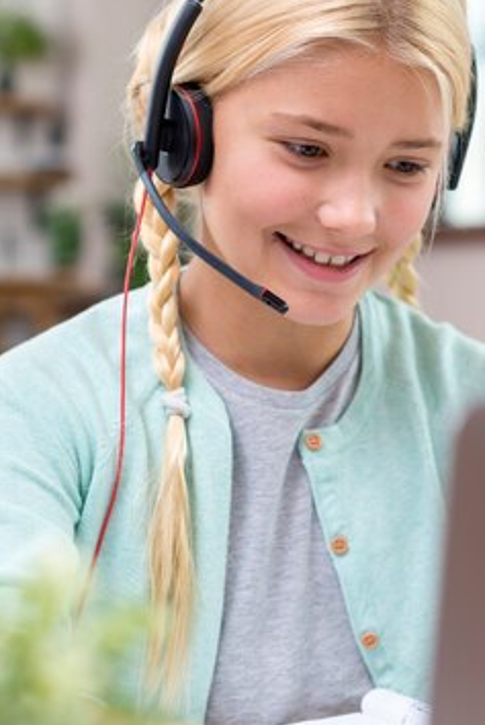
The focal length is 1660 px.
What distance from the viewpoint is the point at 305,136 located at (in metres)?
1.16

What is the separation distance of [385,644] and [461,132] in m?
0.41

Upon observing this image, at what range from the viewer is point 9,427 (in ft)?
3.84

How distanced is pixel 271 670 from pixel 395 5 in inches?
19.2

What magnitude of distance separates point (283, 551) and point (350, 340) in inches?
7.8

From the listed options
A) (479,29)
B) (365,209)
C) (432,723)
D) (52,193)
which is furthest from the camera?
(52,193)

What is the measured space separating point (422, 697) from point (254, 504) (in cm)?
19

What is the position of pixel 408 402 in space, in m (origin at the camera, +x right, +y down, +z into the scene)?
(0.13, 0.03, 1.34)

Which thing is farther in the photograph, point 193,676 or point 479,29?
point 479,29

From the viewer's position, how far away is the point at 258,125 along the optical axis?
3.91 ft

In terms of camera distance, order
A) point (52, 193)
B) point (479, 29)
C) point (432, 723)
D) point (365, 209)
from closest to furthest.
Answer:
point (432, 723) < point (365, 209) < point (479, 29) < point (52, 193)

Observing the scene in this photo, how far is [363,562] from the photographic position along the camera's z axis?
4.11 feet

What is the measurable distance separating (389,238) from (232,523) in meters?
0.24

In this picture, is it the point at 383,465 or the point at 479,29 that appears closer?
the point at 383,465

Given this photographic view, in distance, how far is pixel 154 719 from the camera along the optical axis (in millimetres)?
387

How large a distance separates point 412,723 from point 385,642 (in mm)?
283

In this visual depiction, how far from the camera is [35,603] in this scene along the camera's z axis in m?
0.38

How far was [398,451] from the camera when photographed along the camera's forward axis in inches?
51.6

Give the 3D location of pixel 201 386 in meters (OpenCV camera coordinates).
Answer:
(-0.03, 0.02, 1.27)

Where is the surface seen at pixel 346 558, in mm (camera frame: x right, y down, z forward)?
(79, 147, 1249)

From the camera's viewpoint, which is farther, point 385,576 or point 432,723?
point 385,576

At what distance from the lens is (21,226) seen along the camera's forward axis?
7446 mm

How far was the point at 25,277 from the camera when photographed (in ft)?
23.7
